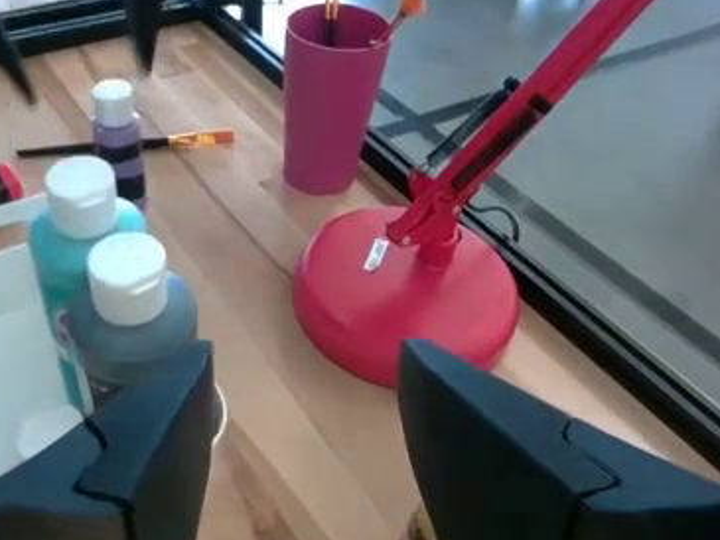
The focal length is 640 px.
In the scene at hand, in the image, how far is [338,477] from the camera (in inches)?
13.82

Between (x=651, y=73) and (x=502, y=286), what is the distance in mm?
2574

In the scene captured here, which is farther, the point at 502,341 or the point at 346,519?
the point at 502,341

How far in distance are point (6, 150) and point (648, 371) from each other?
1.647 feet

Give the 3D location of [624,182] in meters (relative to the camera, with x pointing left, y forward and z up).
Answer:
(-0.800, 2.119, 0.272)

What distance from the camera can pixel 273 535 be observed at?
0.322 m

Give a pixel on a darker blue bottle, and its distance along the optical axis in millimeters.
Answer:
[135,316], 217 millimeters

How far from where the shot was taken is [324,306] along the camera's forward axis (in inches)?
15.84

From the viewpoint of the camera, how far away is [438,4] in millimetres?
2956

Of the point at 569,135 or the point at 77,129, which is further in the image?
the point at 569,135

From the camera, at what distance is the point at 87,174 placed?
24.0 centimetres

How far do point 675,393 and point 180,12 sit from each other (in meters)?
0.599

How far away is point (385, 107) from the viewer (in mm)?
2280

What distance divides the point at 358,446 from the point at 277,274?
13.9 centimetres

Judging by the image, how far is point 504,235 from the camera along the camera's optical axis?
1.602ft

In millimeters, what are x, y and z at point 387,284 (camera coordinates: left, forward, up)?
(-16, 421, -9)

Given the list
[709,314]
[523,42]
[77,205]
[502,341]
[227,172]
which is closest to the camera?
[77,205]

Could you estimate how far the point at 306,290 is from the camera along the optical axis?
41.4 centimetres

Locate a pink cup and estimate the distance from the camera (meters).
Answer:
(326, 101), 0.459 meters
